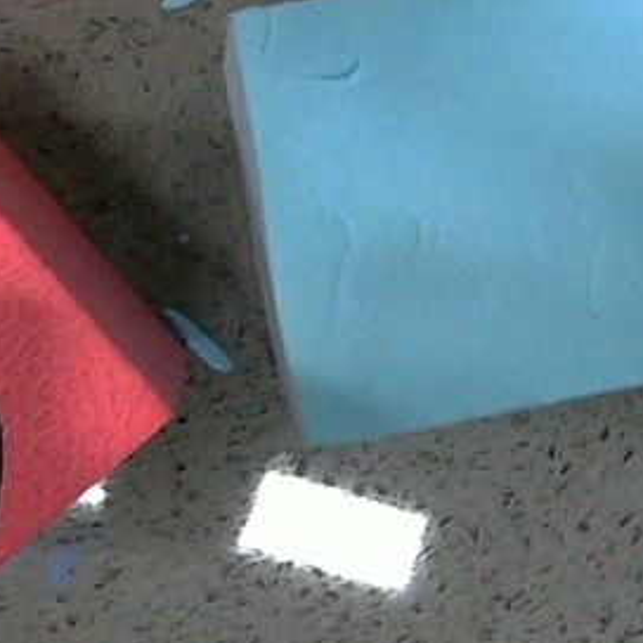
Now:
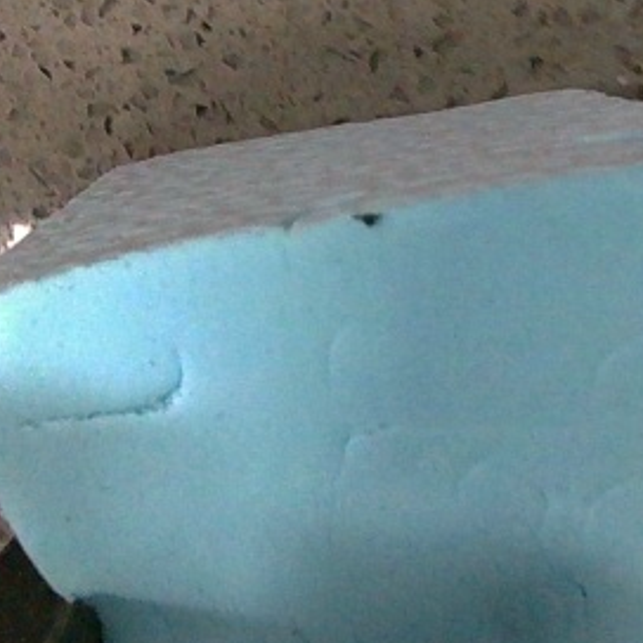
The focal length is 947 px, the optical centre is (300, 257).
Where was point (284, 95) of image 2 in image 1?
hidden
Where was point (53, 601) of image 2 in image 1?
on the gripper
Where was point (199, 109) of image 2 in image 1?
hidden
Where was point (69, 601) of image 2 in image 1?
on the gripper
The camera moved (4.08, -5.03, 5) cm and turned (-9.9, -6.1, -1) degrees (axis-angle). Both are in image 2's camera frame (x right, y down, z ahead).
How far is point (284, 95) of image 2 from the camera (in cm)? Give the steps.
In image 1: hidden, so can't triangulate
Depth ~ 12.2 cm
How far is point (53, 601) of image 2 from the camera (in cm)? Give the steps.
In image 1: it moves with the camera, so can't triangulate
Depth ~ 6.9 cm
